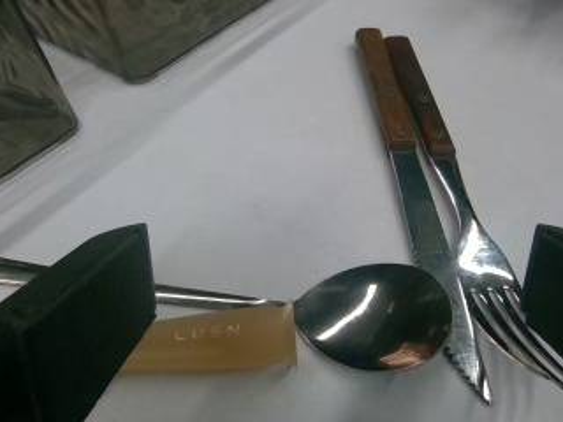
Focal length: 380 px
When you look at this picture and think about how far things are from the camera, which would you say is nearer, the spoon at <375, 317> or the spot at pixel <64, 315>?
The spot at pixel <64, 315>.
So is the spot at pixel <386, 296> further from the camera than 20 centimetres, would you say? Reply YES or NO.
NO.
